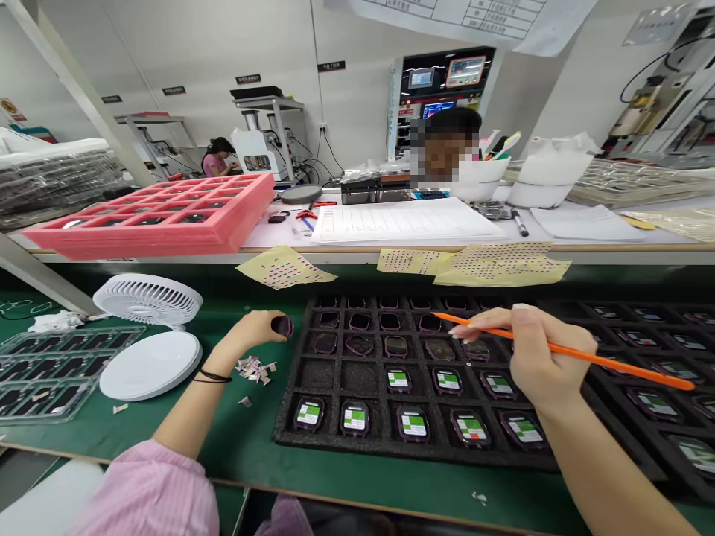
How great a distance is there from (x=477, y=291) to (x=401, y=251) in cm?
30.0

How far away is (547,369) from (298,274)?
0.361 metres

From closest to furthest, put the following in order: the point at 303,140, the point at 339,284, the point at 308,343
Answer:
1. the point at 308,343
2. the point at 339,284
3. the point at 303,140

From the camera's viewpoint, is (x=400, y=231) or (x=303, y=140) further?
(x=303, y=140)

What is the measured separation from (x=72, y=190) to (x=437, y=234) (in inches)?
36.47

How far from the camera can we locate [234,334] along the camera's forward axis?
32.8 centimetres

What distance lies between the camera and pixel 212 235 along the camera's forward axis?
1.040ft

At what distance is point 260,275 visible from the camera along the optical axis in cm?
44.6

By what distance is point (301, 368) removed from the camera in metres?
0.402

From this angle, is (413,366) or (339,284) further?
(339,284)

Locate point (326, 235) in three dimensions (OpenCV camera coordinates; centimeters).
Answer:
(-5.5, -7.3, 40.3)

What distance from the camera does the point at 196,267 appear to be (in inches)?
43.16

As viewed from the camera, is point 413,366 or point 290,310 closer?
point 413,366

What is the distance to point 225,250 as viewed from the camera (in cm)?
35.4

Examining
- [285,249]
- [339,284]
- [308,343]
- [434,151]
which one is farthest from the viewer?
[434,151]

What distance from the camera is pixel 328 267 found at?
72.3 centimetres

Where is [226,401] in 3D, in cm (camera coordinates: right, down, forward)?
(-21.9, 29.6, 36.9)

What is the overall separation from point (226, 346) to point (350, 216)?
14.54 inches

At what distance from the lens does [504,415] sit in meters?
0.345

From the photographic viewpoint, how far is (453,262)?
1.322ft

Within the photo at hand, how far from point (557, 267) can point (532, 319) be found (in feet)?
0.960

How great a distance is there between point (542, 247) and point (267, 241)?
42.6 centimetres

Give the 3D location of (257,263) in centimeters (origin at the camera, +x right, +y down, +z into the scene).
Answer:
(-18.7, -1.1, 42.0)
